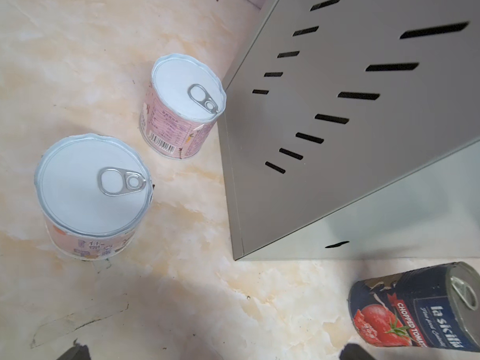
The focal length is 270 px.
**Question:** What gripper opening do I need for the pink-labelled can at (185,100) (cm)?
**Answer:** 6.5cm.

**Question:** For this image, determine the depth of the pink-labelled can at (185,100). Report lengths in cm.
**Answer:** 24.3cm.

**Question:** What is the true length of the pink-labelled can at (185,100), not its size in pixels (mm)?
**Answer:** 93mm.

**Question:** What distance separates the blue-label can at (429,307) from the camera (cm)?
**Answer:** 24.4cm.

